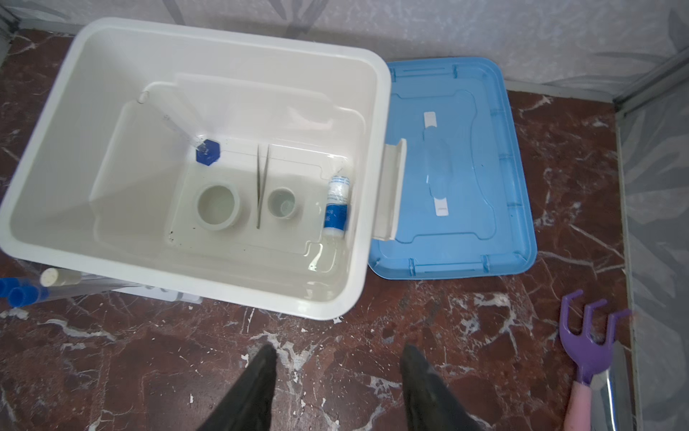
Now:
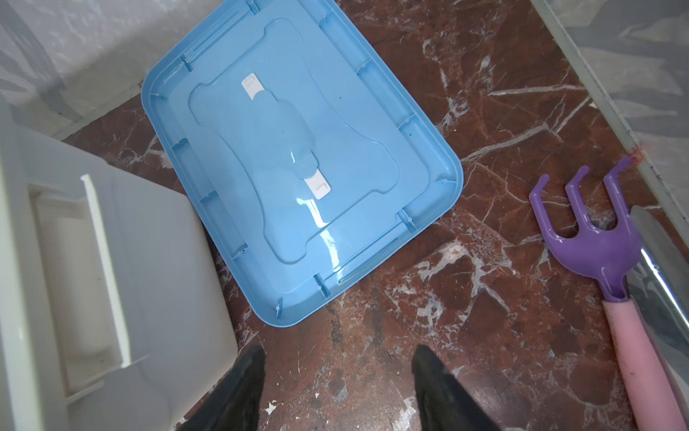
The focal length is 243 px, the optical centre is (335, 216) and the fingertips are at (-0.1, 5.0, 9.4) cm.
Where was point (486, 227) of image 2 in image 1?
[528, 298]
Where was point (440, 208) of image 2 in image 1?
[507, 269]
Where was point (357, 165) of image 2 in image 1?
[471, 211]
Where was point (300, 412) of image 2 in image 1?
[356, 334]
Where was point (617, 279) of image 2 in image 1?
[588, 374]
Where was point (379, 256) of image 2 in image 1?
[456, 273]
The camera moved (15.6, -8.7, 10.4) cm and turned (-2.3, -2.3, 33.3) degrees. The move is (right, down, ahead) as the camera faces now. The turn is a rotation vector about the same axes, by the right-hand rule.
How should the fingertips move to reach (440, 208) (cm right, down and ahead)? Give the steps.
Same point in image 1: (507, 269)
Lens distortion: small
With the camera's turn undone = (507, 269) rotated by (2.3, 2.3, -33.3) degrees = (520, 152)
Disparity in x = 520 - 440 = 80 px
Pixels from centre = 520 - 335 = 185 px
Depth = (focal length * move right - pixels from centre * move ahead) / disparity = (243 * 15.6 - 185 * 10.4) / 80 = (3790.8 - 1924) / 80 = 1866.8 / 80 = 23.3 cm
Right of the camera = (x - centre x) * depth / focal length = (440 - 335) * 23.3 / 243 = 10.1 cm
Down from the camera = (y - centre y) * depth / focal length = (208 - 216) * 23.3 / 243 = -0.8 cm
Offset = (right, down, depth) - fingertips = (10.1, -0.8, 23.3) - (-0.1, 5.0, 9.4) = (10.2, -5.8, 13.9) cm
Between the fingers? no
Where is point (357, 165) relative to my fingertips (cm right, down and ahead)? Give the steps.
Same point in image 1: (471, 211)
Lens distortion: small
With the camera's turn undone = (471, 211) rotated by (2.3, 2.3, -33.3) degrees = (456, 123)
Disparity in x = 456 - 357 = 99 px
Pixels from centre = 456 - 335 = 121 px
Depth = (focal length * move right - pixels from centre * move ahead) / disparity = (243 * 15.6 - 121 * 10.4) / 99 = (3790.8 - 1258.4) / 99 = 2532.4 / 99 = 25.6 cm
Right of the camera ≈ 2.3 cm
Down from the camera ≈ -5.0 cm
Offset = (right, down, depth) - fingertips = (2.3, -5.0, 25.6) - (-0.1, 5.0, 9.4) = (2.4, -10.0, 16.2) cm
Between the fingers? no
